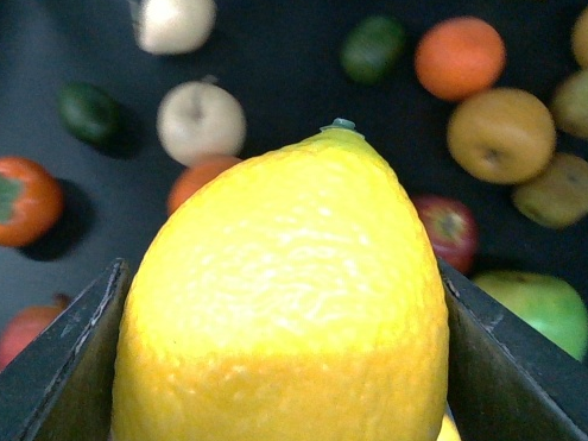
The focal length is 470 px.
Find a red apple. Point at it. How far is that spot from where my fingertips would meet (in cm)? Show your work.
Where the fingertips would meet: at (270, 277), depth ≈ 10.0 cm
Red apple: at (448, 219), depth ≈ 38.8 cm
Forward = object depth − fingertip depth = 38.8 − 10.0 = 28.8 cm
Right of the fingertips ≈ 17.0 cm
Down from the fingertips ≈ 1.7 cm
Distance = √(forward² + right² + down²) = √(28.8² + 17.0² + 1.7²) = 33.5 cm
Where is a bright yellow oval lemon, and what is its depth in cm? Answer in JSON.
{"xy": [284, 320], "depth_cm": 6.9}
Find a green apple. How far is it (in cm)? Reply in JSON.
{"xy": [539, 298], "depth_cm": 35.2}
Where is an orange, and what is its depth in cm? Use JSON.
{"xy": [461, 55], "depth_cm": 47.3}
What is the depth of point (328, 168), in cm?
8.4
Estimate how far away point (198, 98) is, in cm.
47.4
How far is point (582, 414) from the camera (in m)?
0.059
